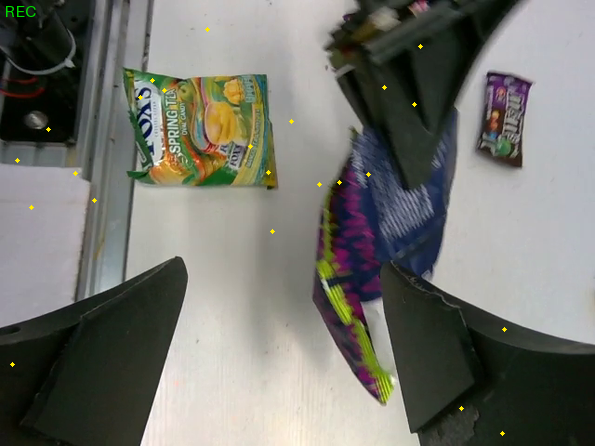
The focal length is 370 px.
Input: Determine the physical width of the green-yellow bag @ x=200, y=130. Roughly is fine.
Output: About 14 centimeters.
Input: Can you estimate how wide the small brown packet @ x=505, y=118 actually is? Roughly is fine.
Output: Roughly 5 centimeters.
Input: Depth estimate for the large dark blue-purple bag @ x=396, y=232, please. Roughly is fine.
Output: It's about 22 centimeters away.
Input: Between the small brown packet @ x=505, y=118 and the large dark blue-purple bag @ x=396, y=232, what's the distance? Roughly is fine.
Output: Somewhere around 33 centimeters.
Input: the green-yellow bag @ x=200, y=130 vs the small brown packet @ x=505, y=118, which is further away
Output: That would be the small brown packet.
